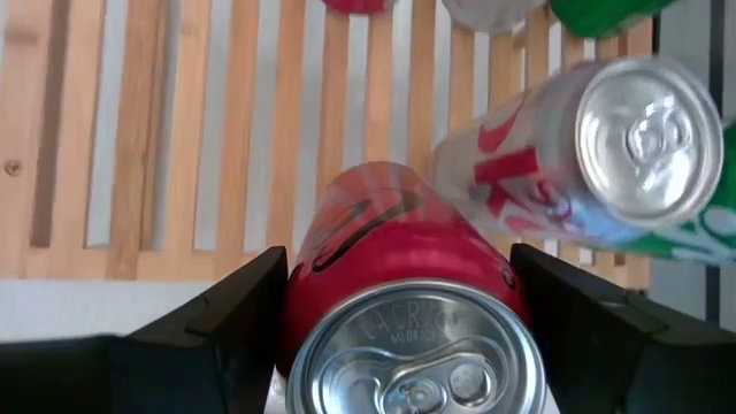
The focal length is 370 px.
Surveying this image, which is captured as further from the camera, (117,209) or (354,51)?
(354,51)

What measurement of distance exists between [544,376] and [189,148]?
0.643ft

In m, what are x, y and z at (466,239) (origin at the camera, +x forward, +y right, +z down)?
(0.086, 0.023, 0.008)

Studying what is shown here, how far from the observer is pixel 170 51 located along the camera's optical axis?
0.672ft

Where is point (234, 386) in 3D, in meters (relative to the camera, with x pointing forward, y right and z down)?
(0.068, -0.024, 0.033)

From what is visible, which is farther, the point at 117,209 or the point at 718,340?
the point at 117,209

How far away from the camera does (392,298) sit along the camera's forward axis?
0.245 ft

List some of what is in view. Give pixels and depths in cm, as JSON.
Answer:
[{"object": "carried red can", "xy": [401, 286], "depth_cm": 7.4}]

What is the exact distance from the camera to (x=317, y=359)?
2.91 inches

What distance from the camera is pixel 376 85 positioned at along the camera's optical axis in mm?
225

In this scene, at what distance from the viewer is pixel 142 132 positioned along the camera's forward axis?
0.199m

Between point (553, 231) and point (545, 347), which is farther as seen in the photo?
point (553, 231)

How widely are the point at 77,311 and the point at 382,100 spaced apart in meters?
0.212

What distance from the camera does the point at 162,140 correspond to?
0.204 meters

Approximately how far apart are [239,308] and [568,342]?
0.070 m

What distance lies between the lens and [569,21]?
0.802ft

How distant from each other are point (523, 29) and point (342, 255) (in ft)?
0.768

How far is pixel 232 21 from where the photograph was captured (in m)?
0.210
